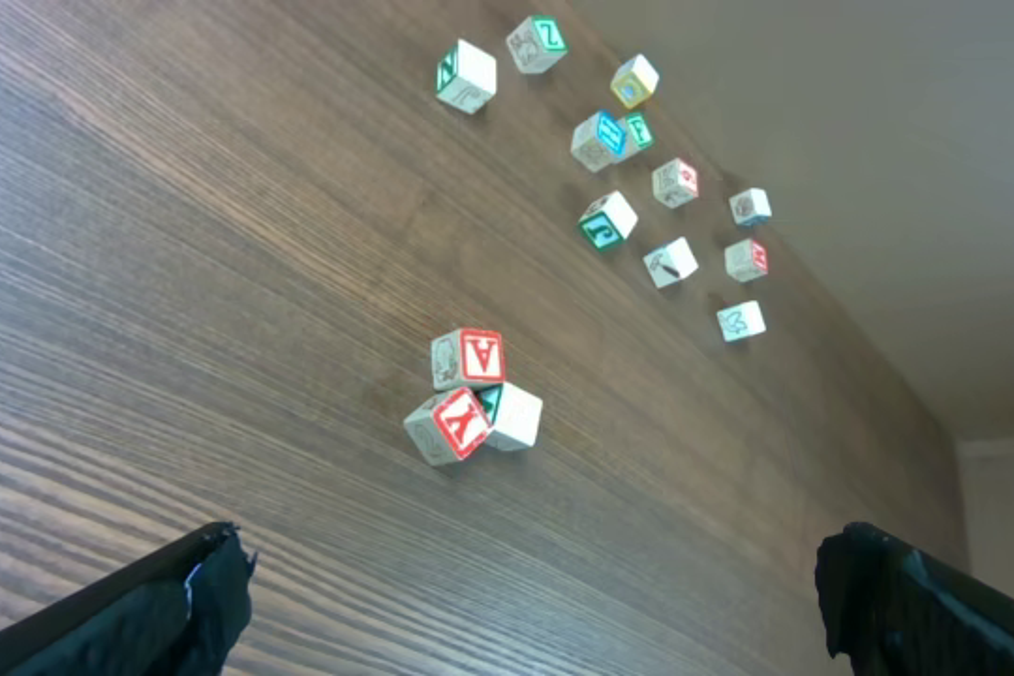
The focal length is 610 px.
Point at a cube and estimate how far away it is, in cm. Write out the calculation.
Pixel: (464, 77)
Opposite edges: (439, 64), (495, 91)
Span in the image = √((495 - 439)² + (91 - 64)²) = 62 px
Actual span ≈ 4.1 cm
Distance = focal length × actual span / span in the image = 610 × 4.1 / 62 = 40.3 cm
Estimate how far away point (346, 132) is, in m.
0.354
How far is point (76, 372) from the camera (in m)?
0.241
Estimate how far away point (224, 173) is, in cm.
30.1
